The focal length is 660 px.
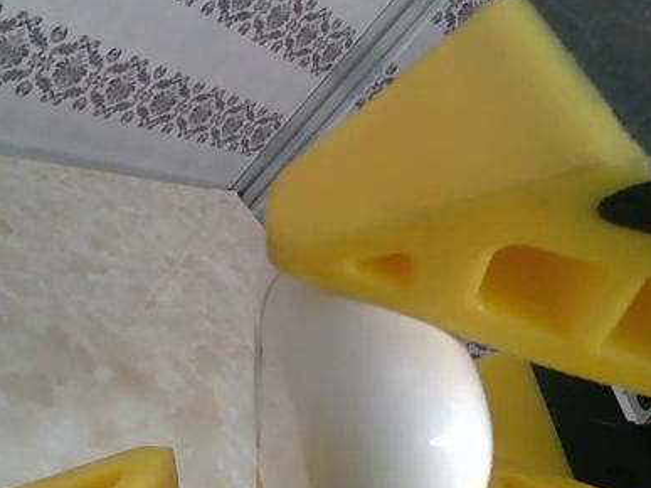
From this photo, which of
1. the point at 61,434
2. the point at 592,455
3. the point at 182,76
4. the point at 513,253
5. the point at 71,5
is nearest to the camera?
the point at 513,253

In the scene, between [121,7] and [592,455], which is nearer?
[592,455]

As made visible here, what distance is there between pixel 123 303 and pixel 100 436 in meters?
0.129

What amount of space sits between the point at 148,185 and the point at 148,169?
0.228 feet

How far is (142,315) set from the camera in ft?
1.641

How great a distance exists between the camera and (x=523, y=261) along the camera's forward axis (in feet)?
0.224

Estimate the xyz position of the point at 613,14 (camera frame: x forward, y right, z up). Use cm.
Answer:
(7.4, 3.2, 2.5)

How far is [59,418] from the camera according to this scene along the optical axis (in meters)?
0.375

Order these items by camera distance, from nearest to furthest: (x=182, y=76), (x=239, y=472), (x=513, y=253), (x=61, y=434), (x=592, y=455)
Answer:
(x=513, y=253) → (x=592, y=455) → (x=61, y=434) → (x=239, y=472) → (x=182, y=76)

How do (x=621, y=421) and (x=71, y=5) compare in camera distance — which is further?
(x=71, y=5)

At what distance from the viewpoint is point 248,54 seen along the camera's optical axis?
0.686 metres

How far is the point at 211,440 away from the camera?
0.452m

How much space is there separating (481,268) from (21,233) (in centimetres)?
46.8

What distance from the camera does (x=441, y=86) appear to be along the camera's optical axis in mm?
71

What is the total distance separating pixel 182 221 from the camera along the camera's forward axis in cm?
65.9

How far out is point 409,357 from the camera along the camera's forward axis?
0.068 metres

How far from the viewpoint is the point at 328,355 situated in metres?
0.070

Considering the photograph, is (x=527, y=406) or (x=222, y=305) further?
(x=222, y=305)

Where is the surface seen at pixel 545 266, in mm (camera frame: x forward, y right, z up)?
(68, 23, -2)

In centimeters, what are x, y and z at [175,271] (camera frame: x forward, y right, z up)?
(58.0, -13.2, -2.4)

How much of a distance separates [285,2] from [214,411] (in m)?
0.409

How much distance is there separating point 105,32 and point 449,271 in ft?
1.804
